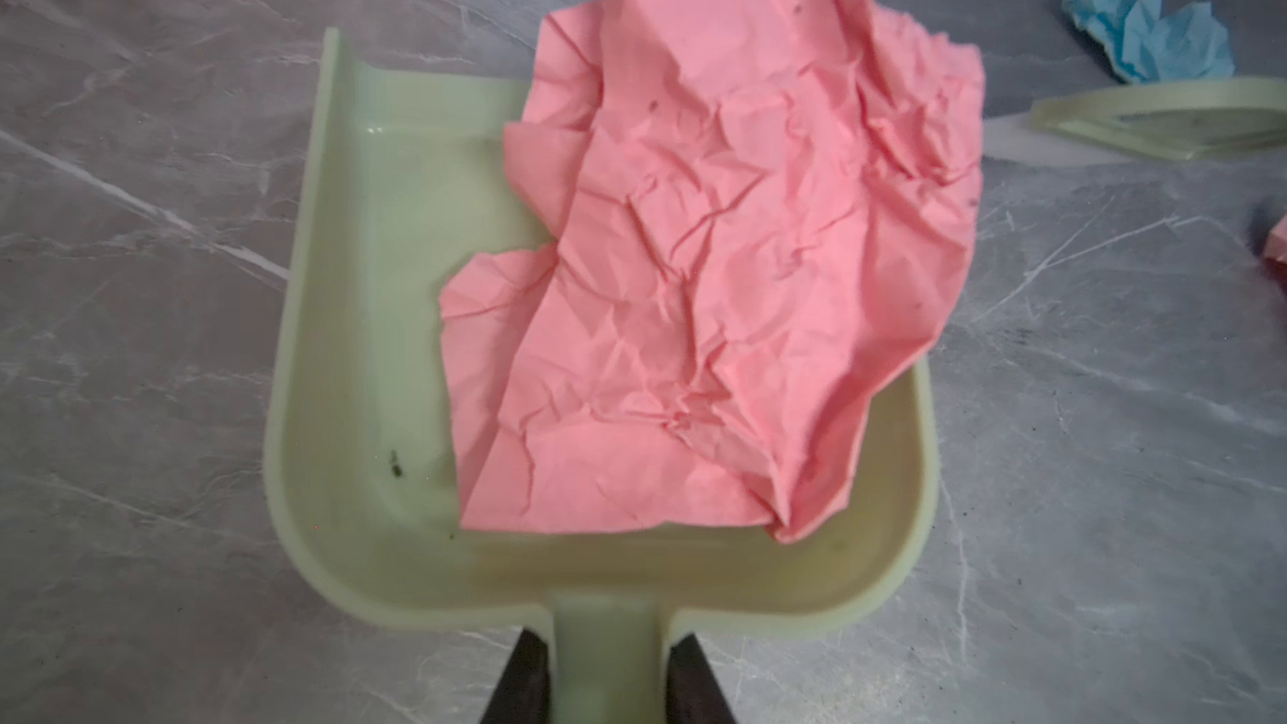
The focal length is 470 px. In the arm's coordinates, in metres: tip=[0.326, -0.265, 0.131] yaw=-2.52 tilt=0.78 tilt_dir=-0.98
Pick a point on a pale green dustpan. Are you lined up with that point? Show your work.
Pale green dustpan: pixel (358, 386)
Where the gripper would land, going straight down: (602, 634)
Offset right in the picture ≈ -0.056 m
Offset up in the picture ≈ 0.047 m
Picture right, in the arm's axes = (cos(yaw), sin(yaw)) = (cos(-2.52), sin(-2.52)) = (-0.813, -0.582)
Picture up, in the arm's axes = (-sin(yaw), cos(yaw)) = (0.582, -0.813)
Move = offset right × picture right + offset up × picture up = -0.056 × (-0.813, -0.582) + 0.047 × (0.582, -0.813) = (0.073, -0.006) m
New position = tip + move = (0.326, -0.265) + (0.073, -0.006) = (0.399, -0.271) m
Length of the move = √(0.073² + (-0.006)²) = 0.073 m
Lined up (within 0.02 m)? 0.073 ≥ 0.02, so no
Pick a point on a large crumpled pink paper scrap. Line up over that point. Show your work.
Large crumpled pink paper scrap: pixel (723, 254)
Where the gripper would land, going straight down: (602, 634)
Offset right in the picture ≈ 0.024 m
Offset up in the picture ≈ 0.068 m
Picture right, in the arm's axes = (cos(yaw), sin(yaw)) = (cos(-2.52), sin(-2.52)) = (-0.813, -0.582)
Picture up, in the arm's axes = (-sin(yaw), cos(yaw)) = (0.582, -0.813)
Move = offset right × picture right + offset up × picture up = 0.024 × (-0.813, -0.582) + 0.068 × (0.582, -0.813) = (0.020, -0.069) m
New position = tip + move = (0.326, -0.265) + (0.020, -0.069) = (0.346, -0.334) m
Length of the move = √(0.020² + (-0.069)²) = 0.072 m
Lined up before the move (within 0.02 m)? 0.072 ≥ 0.02, so no
